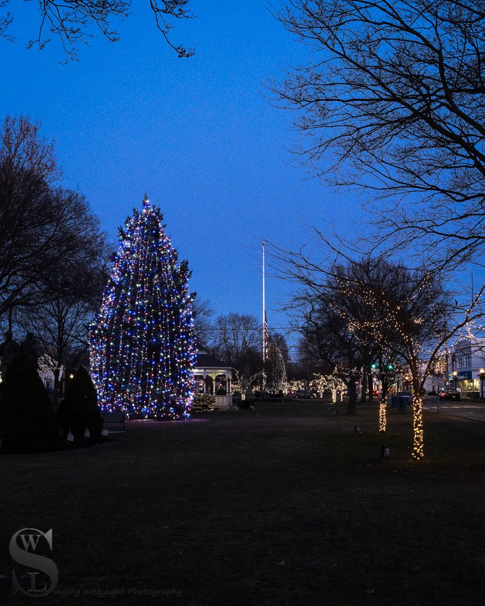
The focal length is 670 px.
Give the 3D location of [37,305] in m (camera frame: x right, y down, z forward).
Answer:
(-7.53, 0.10, 24.45)

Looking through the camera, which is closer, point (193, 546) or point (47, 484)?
point (193, 546)

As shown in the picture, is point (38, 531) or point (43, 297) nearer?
point (38, 531)

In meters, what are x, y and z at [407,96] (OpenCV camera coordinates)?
(2.10, -2.64, 8.48)

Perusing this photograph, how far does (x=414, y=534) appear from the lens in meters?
7.46

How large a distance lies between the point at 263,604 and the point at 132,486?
6432 millimetres

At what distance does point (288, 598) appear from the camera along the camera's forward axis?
5223 millimetres

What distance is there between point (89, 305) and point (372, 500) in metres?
27.1

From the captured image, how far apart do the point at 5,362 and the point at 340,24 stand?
17343 mm

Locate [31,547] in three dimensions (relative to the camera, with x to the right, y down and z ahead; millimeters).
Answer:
(-2154, 2495, 6781)

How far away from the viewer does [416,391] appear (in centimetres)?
1528

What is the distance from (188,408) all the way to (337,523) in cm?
2602

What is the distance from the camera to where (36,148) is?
22422 mm

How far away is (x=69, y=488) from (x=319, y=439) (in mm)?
11141

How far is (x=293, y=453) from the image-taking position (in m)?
16.4

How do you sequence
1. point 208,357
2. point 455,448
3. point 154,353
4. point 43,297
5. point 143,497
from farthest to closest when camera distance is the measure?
point 208,357 > point 154,353 > point 43,297 > point 455,448 > point 143,497

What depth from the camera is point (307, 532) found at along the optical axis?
7617 mm

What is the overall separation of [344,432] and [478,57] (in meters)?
17.4

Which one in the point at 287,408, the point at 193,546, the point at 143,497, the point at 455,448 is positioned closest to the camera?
the point at 193,546

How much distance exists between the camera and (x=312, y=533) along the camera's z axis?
758cm

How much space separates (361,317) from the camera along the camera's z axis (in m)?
27.8

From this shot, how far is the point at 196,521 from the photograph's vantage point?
8.23m

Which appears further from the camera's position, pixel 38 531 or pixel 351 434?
pixel 351 434
